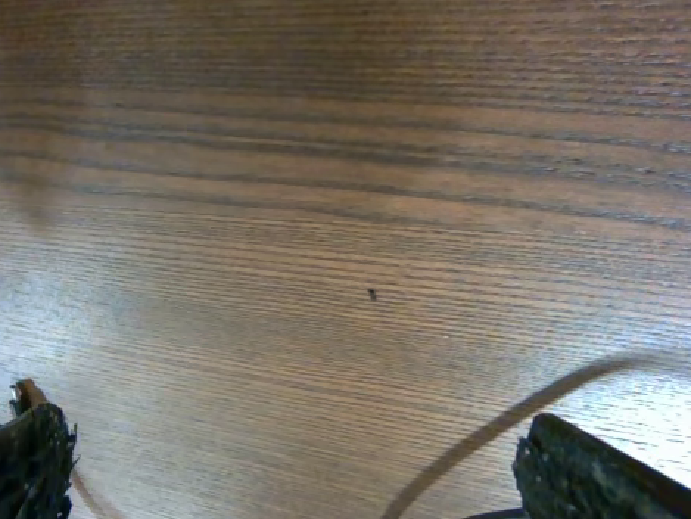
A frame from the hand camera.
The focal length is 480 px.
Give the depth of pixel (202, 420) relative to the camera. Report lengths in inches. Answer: 7.8 in
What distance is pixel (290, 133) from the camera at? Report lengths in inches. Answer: 6.1 in
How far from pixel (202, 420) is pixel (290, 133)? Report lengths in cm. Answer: 12.5 cm
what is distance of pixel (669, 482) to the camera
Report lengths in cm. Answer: 7.0 cm
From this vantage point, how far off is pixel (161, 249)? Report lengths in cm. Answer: 17.7 cm
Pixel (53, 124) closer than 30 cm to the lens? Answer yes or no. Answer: Yes
